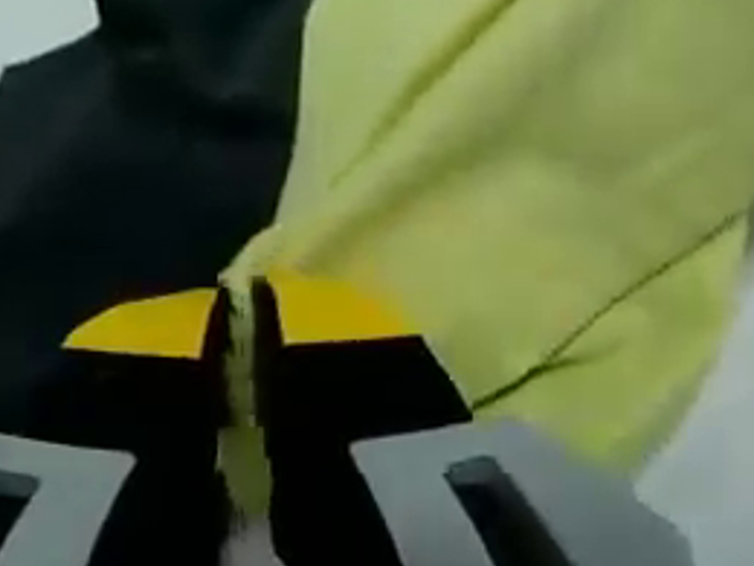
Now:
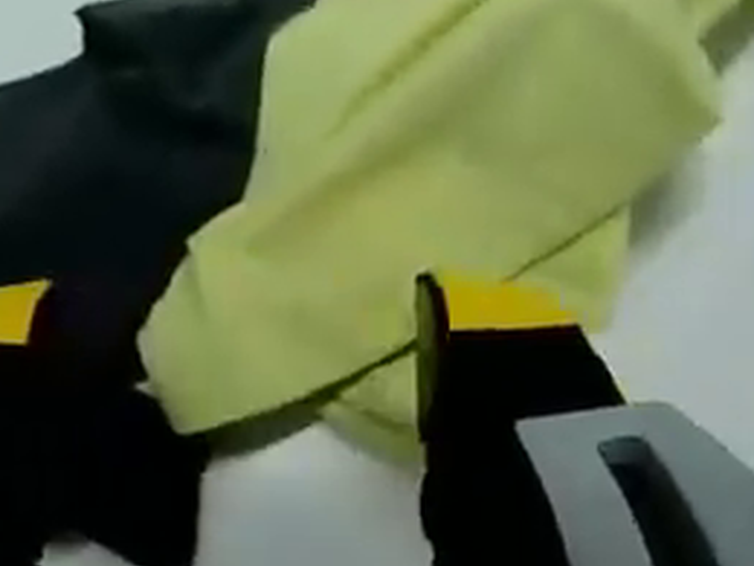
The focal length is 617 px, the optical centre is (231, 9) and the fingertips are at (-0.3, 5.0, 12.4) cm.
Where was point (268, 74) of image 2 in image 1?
[308, 46]
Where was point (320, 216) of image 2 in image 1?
[380, 228]
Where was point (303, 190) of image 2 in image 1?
[355, 199]
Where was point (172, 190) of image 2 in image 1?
[197, 184]
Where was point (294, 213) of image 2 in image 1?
[343, 228]
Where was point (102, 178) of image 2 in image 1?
[115, 182]
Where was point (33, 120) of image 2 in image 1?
[45, 108]
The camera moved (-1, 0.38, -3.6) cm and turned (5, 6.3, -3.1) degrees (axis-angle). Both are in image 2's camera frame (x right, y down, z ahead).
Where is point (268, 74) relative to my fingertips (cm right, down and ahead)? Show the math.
In image 1: (308, 46)
Lens distortion: small
Without the rotation = (308, 46) rotated by (-5, -6.3, 3.1) degrees = (237, 102)
Shift in x = 237 - 268 = -31 px
Pixels from centre = 237 - 231 = 6 px
Depth = (focal length · move right - pixels from centre · move ahead) / shift = (617 · (-1) - 6 · (-3.6)) / (-31) = (-617 - (-21.6)) / (-31) = -595.4 / (-31) = 19.2 cm
Right of the camera = (x - centre x) · depth / focal length = (268 - 231) · 19.2 / 617 = 1.2 cm
Down from the camera = (y - centre y) · depth / focal length = (74 - 9) · 19.2 / 617 = 2.0 cm
Offset = (right, down, depth) - fingertips = (1.2, 2.0, 19.2) - (-0.3, 5.0, 12.4) = (1.5, -3.0, 6.8) cm
Would the fingertips close on that exact spot? no
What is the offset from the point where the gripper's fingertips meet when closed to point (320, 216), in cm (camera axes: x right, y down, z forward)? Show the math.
In image 1: (380, 228)
Lens distortion: large, but it mostly cancels out here
Without the rotation = (380, 228) rotated by (-5, -6.3, 3.1) degrees = (300, 292)
Shift in y = 292 - 216 = 76 px
Pixels from centre = 292 - 9 = 283 px
Depth = (focal length · move down - pixels from centre · move ahead) / shift = (617 · 0.38 - 283 · (-3.6)) / 76 = (234.46 - (-1018.8)) / 76 = 1253.26 / 76 = 16.5 cm
Right of the camera ≈ 2.5 cm
Down from the camera ≈ 5.8 cm
Offset = (right, down, depth) - fingertips = (2.5, 5.8, 16.5) - (-0.3, 5.0, 12.4) = (2.8, 0.8, 4.1) cm
Would the fingertips close on that exact spot? no
